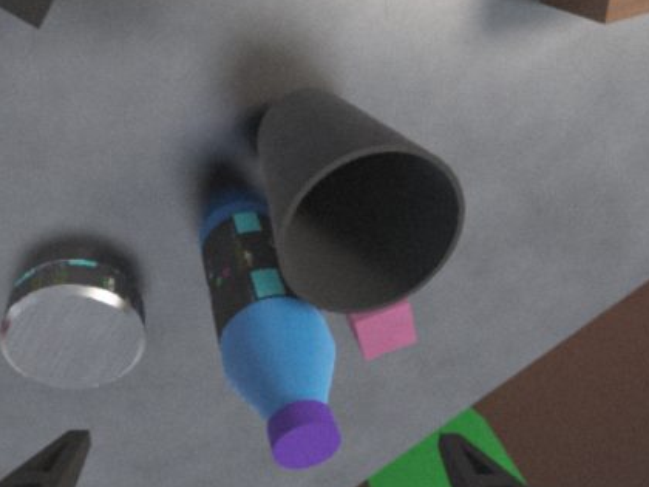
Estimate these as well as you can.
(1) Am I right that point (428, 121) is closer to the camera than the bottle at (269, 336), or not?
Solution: No
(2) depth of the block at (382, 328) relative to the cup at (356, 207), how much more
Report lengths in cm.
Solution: About 6.6 cm
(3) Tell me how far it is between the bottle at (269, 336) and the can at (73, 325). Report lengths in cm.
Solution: About 14.3 cm
